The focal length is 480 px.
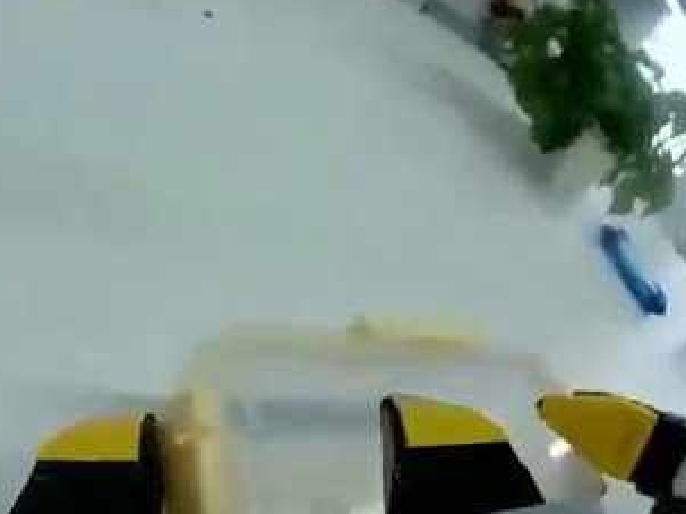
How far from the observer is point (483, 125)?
709mm

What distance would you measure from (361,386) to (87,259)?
0.14 metres

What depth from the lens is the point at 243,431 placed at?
7.26 inches

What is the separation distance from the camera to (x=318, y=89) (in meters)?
0.42

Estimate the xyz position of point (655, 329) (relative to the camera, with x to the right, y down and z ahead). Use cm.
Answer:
(52.1, 13.7, 66.8)

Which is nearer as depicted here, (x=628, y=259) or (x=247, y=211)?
(x=247, y=211)

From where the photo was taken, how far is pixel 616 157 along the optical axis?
64.3 centimetres

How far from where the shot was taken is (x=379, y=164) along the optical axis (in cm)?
40.0

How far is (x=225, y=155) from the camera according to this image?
0.929 feet

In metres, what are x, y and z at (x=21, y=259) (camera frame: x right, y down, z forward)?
(-0.128, 0.005, 0.162)

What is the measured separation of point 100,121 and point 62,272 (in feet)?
0.34

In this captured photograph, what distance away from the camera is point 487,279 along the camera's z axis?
1.282ft

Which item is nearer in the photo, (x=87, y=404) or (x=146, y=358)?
(x=87, y=404)

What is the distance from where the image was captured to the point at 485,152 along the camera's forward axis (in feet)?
2.02

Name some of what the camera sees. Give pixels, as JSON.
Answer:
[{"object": "clear plastic food container", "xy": [313, 508]}]

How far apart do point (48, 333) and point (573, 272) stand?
559 mm

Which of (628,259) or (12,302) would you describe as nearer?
(12,302)

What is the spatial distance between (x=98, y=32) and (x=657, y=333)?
84.9cm
